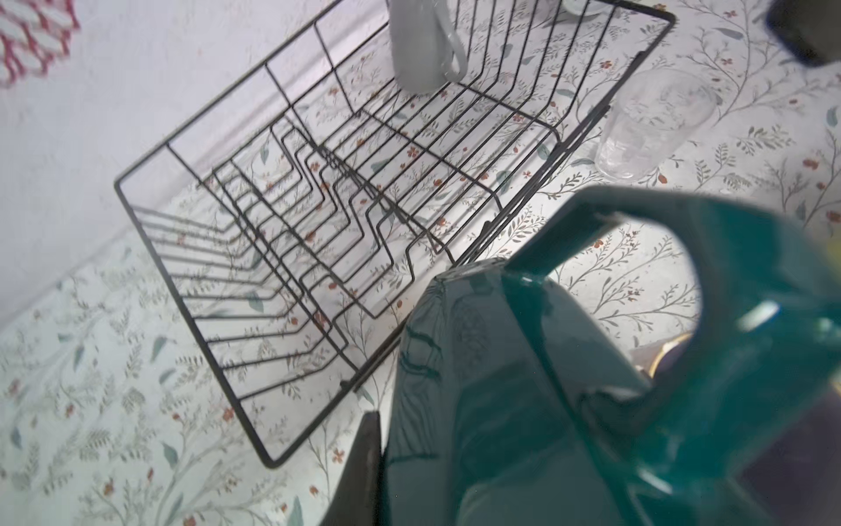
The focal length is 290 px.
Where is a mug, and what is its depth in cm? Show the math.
Position in the image: (425, 39)
Endpoints: (391, 48), (460, 42)
Span in pixels = √((460 - 391)² + (48 - 42)²) = 69 px
Actual span ≈ 8.3 cm
Depth = focal length · actual span / span in pixels = 290 · 8.3 / 69 = 34.9 cm
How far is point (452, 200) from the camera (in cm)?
34.5
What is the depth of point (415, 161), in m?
0.376
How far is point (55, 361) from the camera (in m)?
0.366
